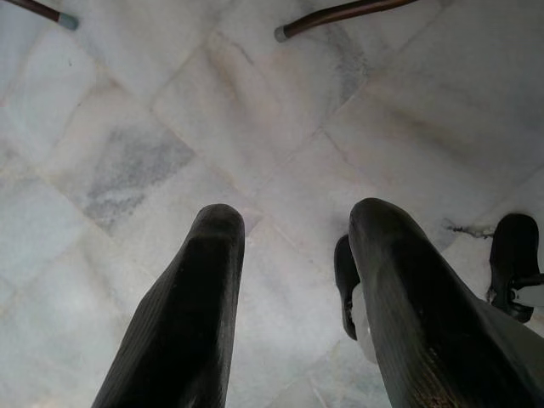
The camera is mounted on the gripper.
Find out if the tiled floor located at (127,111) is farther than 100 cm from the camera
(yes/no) No.
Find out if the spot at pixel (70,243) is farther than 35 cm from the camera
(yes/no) Yes.
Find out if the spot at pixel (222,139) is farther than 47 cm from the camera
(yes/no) Yes.
